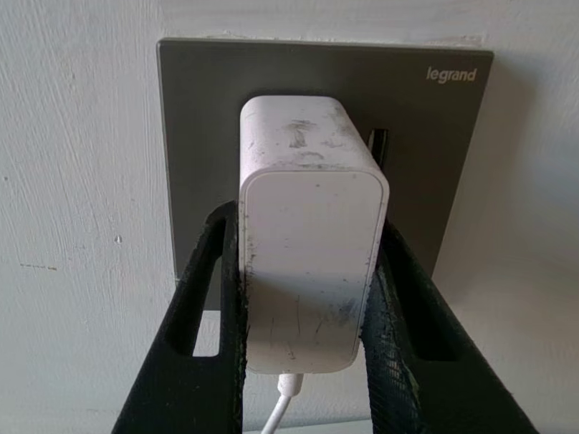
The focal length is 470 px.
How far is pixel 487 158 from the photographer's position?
15.4 centimetres

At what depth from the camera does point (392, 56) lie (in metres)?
0.13

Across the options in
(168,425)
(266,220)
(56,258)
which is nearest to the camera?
(168,425)

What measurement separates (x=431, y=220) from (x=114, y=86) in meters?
0.11

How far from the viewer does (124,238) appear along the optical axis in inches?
6.16

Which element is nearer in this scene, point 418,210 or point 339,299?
point 339,299

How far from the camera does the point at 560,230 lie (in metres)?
0.17

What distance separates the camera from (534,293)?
7.12 inches

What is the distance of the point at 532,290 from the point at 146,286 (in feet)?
0.48

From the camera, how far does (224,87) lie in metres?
0.13

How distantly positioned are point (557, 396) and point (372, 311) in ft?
0.52

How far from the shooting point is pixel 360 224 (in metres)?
0.10

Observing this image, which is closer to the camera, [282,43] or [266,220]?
[266,220]

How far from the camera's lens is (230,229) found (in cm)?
11.4

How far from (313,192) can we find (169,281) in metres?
0.09

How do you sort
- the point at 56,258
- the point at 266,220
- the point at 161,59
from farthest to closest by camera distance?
the point at 56,258 → the point at 161,59 → the point at 266,220

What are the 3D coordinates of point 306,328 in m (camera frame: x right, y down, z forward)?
(0.004, 0.027, 0.109)

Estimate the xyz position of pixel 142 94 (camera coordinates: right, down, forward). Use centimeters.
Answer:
(-4.4, -3.6, 13.6)

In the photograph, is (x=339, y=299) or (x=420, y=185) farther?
(x=420, y=185)

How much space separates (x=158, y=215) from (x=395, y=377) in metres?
0.10

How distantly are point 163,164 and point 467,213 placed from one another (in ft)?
0.34

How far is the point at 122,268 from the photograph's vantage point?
16.2 centimetres

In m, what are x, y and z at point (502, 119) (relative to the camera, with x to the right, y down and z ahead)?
(0.066, -0.030, 0.149)
